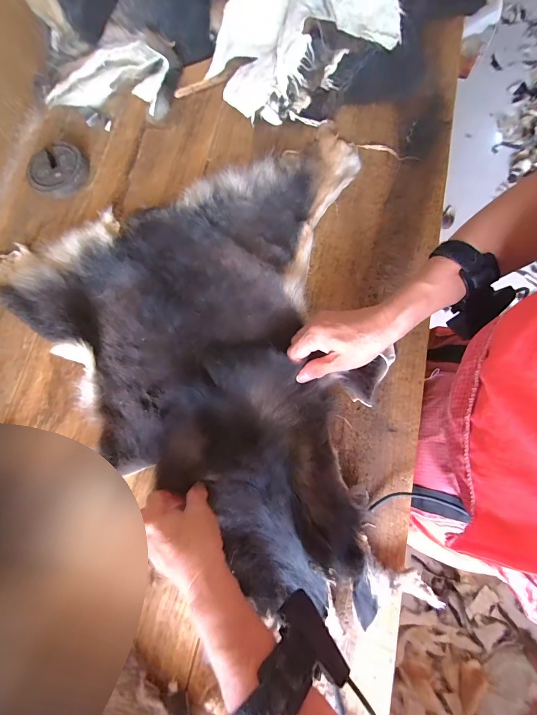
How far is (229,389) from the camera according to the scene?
399 millimetres

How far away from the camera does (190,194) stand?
46.2cm

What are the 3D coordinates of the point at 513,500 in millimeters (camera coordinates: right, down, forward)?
(159, 93, 204)

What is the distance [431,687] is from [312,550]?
1103 millimetres

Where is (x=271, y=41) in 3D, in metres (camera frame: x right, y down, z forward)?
(0.004, -0.483, 0.481)

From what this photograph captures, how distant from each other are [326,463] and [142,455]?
231 mm

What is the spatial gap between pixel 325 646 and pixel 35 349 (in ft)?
1.66

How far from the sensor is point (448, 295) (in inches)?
12.76

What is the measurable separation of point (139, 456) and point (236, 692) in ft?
0.83

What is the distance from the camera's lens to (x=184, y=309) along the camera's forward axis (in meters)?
0.44

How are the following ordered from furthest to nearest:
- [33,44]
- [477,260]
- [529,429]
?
1. [33,44]
2. [477,260]
3. [529,429]

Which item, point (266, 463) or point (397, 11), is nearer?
point (266, 463)

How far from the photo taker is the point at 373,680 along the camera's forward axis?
1.044 ft

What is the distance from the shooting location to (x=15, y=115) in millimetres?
529

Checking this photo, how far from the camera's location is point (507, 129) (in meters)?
1.40

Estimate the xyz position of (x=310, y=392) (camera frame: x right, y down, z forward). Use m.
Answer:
(0.052, 0.044, 0.394)

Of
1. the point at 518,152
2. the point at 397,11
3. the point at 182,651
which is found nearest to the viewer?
the point at 182,651

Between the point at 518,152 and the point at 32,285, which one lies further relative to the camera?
the point at 518,152

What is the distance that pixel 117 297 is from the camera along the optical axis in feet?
1.47

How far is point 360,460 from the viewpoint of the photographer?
39.7cm

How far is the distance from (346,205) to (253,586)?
518 mm

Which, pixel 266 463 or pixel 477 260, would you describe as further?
pixel 266 463

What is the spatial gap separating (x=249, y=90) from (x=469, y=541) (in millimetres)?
620
